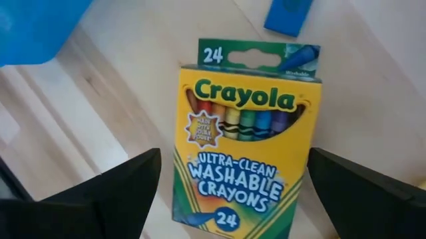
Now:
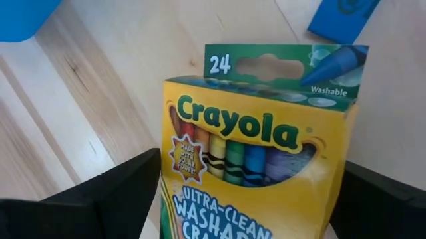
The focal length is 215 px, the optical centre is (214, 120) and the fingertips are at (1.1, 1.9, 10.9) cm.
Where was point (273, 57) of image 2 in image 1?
[259, 50]
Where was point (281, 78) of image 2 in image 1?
[263, 65]
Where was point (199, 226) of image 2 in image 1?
[215, 180]
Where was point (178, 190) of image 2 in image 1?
[193, 158]
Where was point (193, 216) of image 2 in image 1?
[209, 175]
